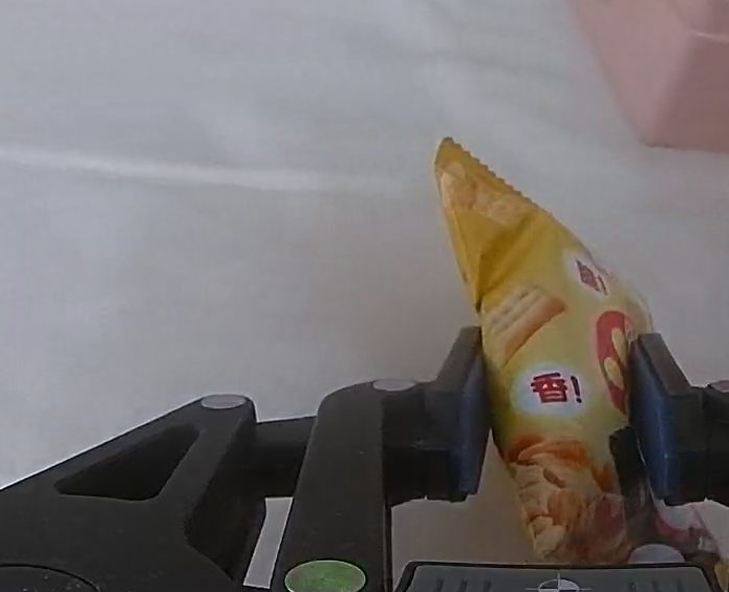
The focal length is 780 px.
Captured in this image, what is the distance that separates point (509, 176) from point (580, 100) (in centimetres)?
6.6

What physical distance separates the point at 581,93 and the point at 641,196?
63 mm

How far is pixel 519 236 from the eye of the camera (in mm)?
136

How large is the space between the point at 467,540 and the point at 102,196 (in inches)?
5.50

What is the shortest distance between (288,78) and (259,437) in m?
0.20

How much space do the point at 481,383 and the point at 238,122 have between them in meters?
0.17

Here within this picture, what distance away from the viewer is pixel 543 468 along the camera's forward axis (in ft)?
0.37

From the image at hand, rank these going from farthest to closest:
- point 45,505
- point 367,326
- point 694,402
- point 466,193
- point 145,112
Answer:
point 145,112 → point 367,326 → point 466,193 → point 694,402 → point 45,505

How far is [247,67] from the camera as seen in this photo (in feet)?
0.91

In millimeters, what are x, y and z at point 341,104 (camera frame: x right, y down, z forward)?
(-9, -66, 271)

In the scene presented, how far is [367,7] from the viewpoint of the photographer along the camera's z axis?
0.32m

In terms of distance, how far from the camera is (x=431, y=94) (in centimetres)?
28.3

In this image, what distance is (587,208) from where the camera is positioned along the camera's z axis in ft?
0.82

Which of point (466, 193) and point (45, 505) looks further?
point (466, 193)

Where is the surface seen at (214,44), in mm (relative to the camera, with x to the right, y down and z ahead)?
(-60, -92, 285)

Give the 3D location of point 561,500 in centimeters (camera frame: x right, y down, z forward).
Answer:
(2.8, 3.1, 11.1)

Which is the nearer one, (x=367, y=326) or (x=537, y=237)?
(x=537, y=237)

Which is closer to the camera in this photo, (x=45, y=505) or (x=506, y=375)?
(x=45, y=505)

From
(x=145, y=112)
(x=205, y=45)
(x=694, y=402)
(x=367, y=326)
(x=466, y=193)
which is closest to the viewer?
(x=694, y=402)

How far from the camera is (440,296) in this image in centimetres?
21.6

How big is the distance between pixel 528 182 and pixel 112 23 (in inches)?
6.78

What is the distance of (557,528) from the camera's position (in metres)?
0.11

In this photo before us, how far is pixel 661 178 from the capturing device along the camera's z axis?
26.6 centimetres
